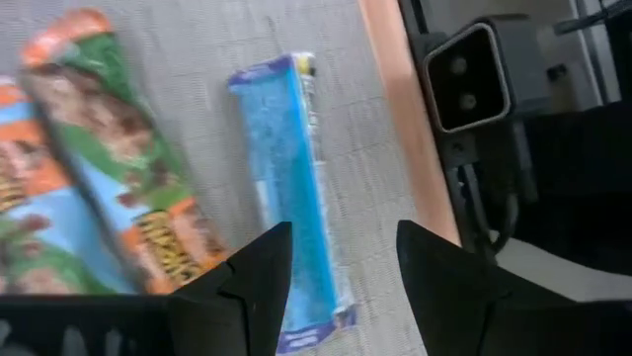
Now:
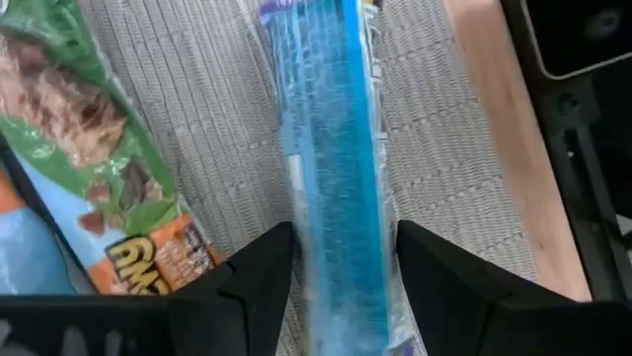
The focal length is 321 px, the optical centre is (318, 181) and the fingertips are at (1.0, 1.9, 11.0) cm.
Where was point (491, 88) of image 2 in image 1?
[407, 133]
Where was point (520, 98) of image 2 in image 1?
[428, 142]
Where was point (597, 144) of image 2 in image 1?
[478, 179]
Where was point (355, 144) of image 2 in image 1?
[300, 173]
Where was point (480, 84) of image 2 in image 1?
[399, 130]
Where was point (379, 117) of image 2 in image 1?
[318, 151]
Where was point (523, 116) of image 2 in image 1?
[430, 154]
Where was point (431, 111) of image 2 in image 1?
[360, 146]
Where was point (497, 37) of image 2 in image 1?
[414, 98]
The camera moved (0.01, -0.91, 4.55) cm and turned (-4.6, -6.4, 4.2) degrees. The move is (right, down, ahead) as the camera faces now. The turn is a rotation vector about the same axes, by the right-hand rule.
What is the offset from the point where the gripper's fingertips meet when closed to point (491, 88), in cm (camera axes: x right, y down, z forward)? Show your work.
Match in image 1: (407, 133)
Lens distortion: small
Corrected for the turn = (407, 133) rotated by (4.6, 6.4, -4.2) degrees = (444, 96)
Shift in x = 444 − 491 = -47 px
Pixels from centre = 444 − 318 = 126 px
Depth = (focal length × move right − pixels from centre × move ahead) / shift = (321 × 0.01 − 126 × 4.55) / (-47) = (3.21 − 573.3) / (-47) = -570.09 / (-47) = 12.1 cm
Right of the camera = (x − centre x) × depth / focal length = (491 − 318) × 12.1 / 321 = 6.5 cm
Down from the camera = (y − centre y) × depth / focal length = (88 − 181) × 12.1 / 321 = -3.5 cm
From the fingertips = (right, down, depth) − fingertips = (6.5, -3.5, 12.1) − (1.0, 1.9, 11.0) = (5.5, -5.4, 1.1) cm
Between the fingers? no
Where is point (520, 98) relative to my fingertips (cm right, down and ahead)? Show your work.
Match in image 1: (428, 142)
Lens distortion: small
Corrected for the turn = (428, 142) rotated by (4.6, 6.4, -4.2) degrees = (467, 103)
Shift in x = 467 − 520 = -53 px
Pixels from centre = 467 − 318 = 149 px
Depth = (focal length × move right − pixels from centre × move ahead) / shift = (321 × 0.01 − 149 × 4.55) / (-53) = (3.21 − 677.95) / (-53) = -674.74 / (-53) = 12.7 cm
Right of the camera = (x − centre x) × depth / focal length = (520 − 318) × 12.7 / 321 = 8.0 cm
Down from the camera = (y − centre y) × depth / focal length = (98 − 181) × 12.7 / 321 = -3.3 cm
From the fingertips = (right, down, depth) − fingertips = (8.0, -3.3, 12.7) − (1.0, 1.9, 11.0) = (7.0, -5.2, 1.7) cm
Between the fingers? no
